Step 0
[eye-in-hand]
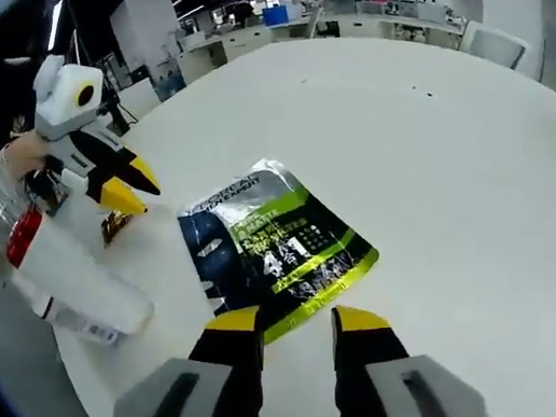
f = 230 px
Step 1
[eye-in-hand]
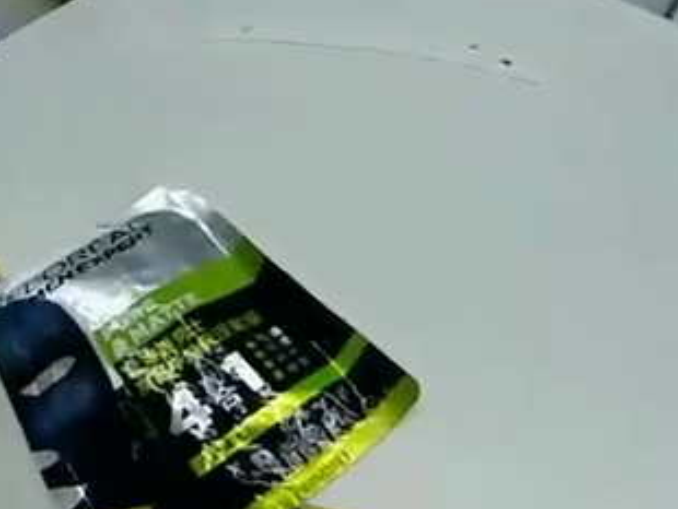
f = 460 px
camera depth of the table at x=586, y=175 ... 23 cm
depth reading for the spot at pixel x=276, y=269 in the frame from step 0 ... 16 cm
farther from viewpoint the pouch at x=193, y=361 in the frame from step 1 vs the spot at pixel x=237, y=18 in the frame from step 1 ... the spot at pixel x=237, y=18 in the frame from step 1
